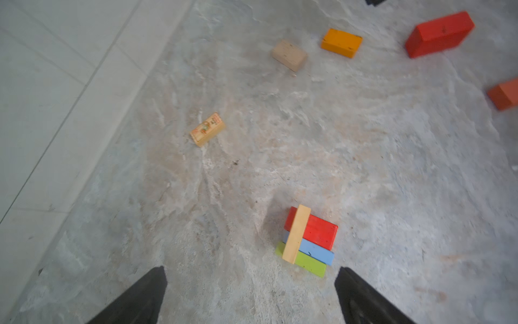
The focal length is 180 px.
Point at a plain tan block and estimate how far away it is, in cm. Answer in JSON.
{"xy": [286, 53], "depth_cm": 32.0}
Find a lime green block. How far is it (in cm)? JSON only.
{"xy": [304, 261], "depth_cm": 21.9}
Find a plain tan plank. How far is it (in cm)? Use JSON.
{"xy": [294, 241], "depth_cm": 20.0}
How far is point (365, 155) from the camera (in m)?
0.260
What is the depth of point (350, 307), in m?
0.081
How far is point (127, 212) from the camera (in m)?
0.334
